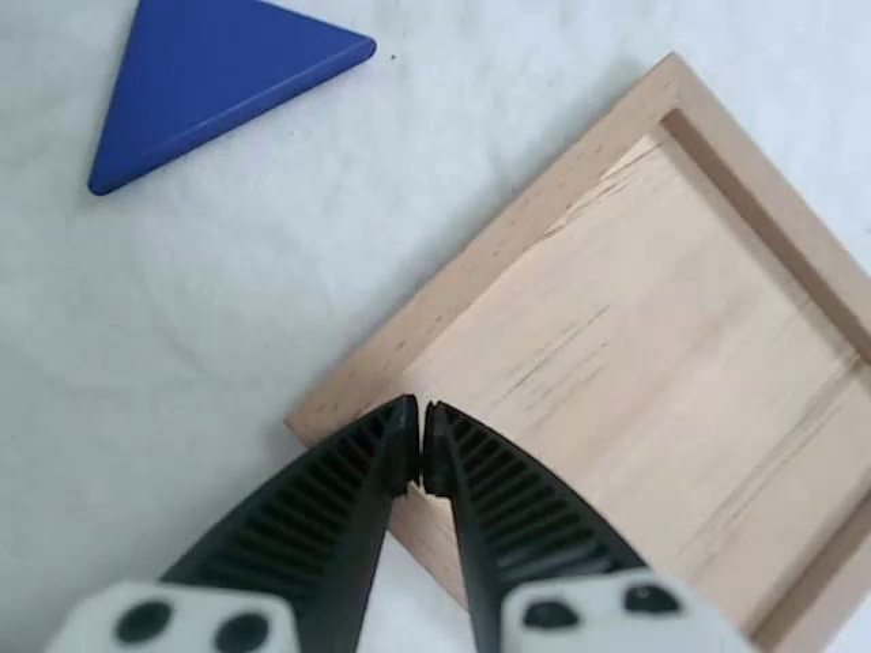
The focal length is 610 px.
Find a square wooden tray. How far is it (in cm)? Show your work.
Position in the image: (655, 323)
Edge pixels: (477, 235), (842, 617)
Span in the image = √((842 - 477)² + (617 - 235)²) = 528 px
Real span ≈ 12.6 cm
Distance = focal length · real span / span in the image = 610 · 12.6 / 528 = 14.6 cm
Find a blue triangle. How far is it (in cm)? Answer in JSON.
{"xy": [207, 64], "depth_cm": 12.6}
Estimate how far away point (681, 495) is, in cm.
14.6
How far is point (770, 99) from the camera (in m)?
0.151
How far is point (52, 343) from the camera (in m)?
0.120
